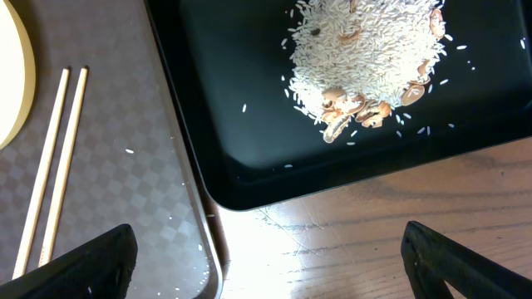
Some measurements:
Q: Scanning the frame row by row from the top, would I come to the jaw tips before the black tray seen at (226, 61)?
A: No.
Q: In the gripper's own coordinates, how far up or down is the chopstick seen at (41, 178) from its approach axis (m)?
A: Go 0.056 m down.
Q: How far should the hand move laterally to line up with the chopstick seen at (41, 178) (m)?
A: About 0.204 m left.
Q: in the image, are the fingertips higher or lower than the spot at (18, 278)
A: In the image, the fingertips appear higher than the spot at (18, 278).
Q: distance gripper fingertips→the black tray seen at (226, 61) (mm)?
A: approx 168 mm
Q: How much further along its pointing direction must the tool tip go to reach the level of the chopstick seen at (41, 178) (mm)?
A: About 138 mm.
